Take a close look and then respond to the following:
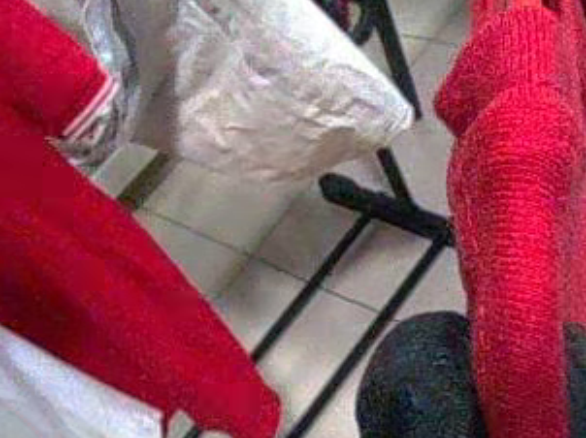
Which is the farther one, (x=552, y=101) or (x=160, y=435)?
(x=160, y=435)

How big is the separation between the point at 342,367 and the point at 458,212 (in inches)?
40.48

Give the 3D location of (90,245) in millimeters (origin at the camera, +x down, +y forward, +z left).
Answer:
(25, 700, 168)

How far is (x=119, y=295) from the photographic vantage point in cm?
73.1

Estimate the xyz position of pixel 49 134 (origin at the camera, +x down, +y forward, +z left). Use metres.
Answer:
(-0.059, 0.619, 0.175)

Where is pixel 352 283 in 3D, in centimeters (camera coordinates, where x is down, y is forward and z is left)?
(10.0, 118.8, -9.1)

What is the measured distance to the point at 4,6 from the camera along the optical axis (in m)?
0.56

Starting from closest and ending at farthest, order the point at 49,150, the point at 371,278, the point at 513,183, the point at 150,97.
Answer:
the point at 513,183, the point at 49,150, the point at 150,97, the point at 371,278

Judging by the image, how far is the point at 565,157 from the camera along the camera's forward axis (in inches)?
2.67

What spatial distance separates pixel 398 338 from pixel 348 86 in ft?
2.27

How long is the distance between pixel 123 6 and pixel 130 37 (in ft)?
0.10

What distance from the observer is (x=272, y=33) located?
73.0 centimetres

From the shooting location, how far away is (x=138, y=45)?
75.6 cm

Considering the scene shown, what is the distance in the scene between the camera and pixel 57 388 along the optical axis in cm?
73.3

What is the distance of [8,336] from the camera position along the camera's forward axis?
703 millimetres

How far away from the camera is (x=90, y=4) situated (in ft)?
2.16

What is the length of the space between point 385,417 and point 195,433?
1109mm

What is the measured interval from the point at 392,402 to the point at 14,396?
2.228ft

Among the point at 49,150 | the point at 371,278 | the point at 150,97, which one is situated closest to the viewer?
the point at 49,150

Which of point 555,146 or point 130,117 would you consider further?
point 130,117

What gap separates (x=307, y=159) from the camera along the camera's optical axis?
81.0 centimetres
